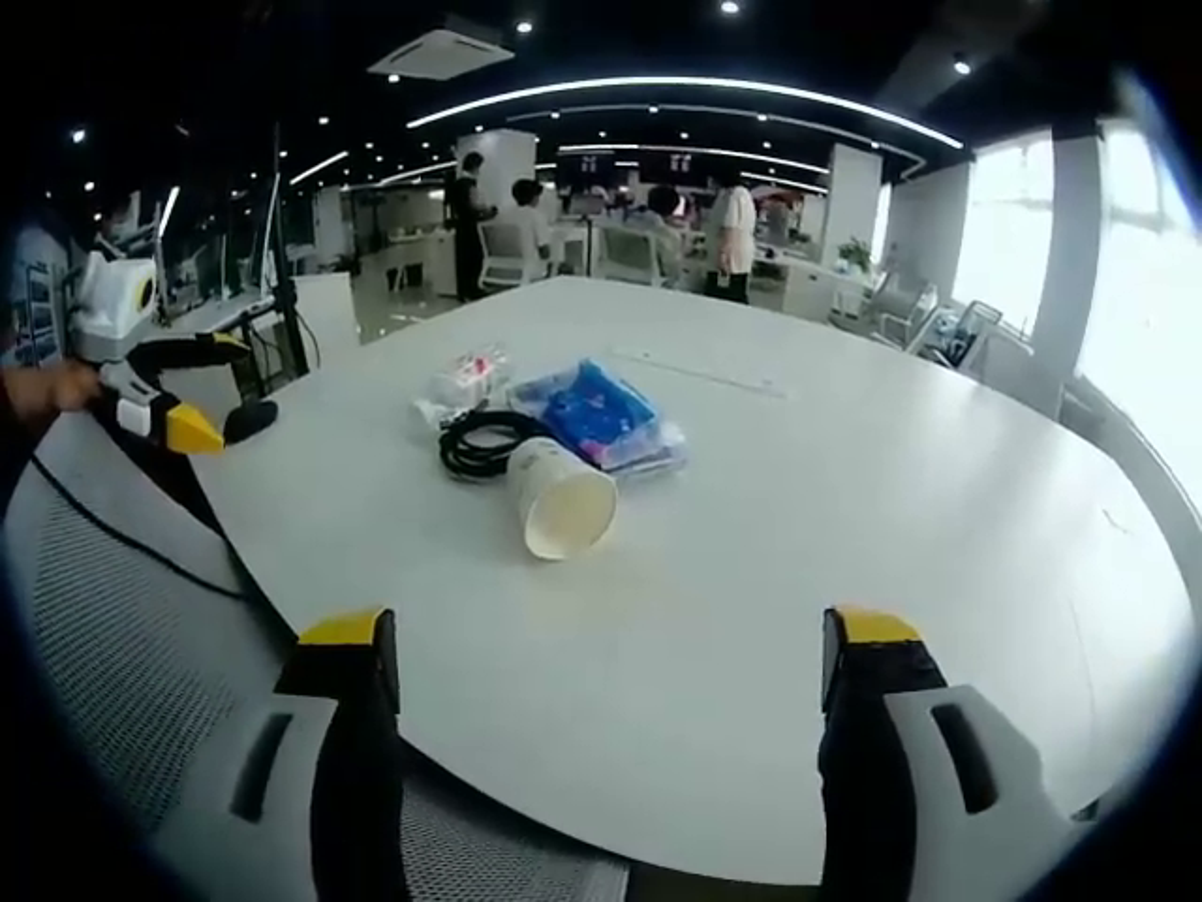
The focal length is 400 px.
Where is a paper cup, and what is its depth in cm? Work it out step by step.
Pixel: (566, 498)
Edges: (517, 507), (613, 481)
Size in the image = √((613 - 517)² + (507 - 481)²) = 99 px
Physical size ≈ 6.9 cm
Depth = focal length × physical size / size in the image = 400 × 6.9 / 99 = 27.9 cm
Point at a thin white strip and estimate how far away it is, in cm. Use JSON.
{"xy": [757, 177], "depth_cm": 431.9}
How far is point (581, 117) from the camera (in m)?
4.253
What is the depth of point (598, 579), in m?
0.270
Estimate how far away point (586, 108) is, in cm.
389.0
